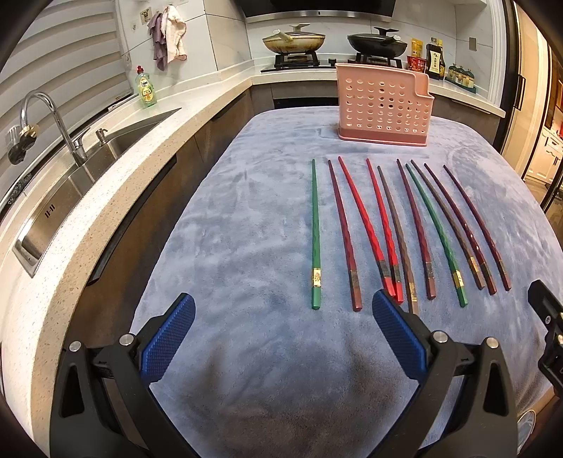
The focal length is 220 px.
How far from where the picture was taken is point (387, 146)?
347 mm

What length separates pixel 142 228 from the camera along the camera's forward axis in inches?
12.76

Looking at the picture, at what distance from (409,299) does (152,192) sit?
0.419m

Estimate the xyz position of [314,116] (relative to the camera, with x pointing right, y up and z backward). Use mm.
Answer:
(79, 274, -478)

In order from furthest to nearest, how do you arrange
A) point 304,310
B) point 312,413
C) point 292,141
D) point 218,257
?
point 292,141 > point 218,257 > point 304,310 > point 312,413

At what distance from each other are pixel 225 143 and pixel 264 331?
614 mm

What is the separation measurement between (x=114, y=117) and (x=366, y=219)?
107.7 cm

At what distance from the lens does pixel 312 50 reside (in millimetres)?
818

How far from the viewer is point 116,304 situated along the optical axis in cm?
25.5

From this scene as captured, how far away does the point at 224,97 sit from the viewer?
21.87 inches

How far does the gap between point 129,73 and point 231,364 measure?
1317 millimetres

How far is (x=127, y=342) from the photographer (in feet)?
0.198

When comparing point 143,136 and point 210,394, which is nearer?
point 210,394

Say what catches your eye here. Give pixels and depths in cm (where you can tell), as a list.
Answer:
- pink perforated utensil holder (382, 109): 31.1 cm
- grey-blue cloth (246, 254): 23.3 cm
- green chopstick (315, 233): 23.6 cm
- sink (81, 176)

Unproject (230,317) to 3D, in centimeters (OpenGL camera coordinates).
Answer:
(-4.7, -8.2, -18.5)

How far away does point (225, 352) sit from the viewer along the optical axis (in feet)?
0.533

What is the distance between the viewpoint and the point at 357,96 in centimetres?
30.7

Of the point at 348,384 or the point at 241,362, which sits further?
the point at 241,362
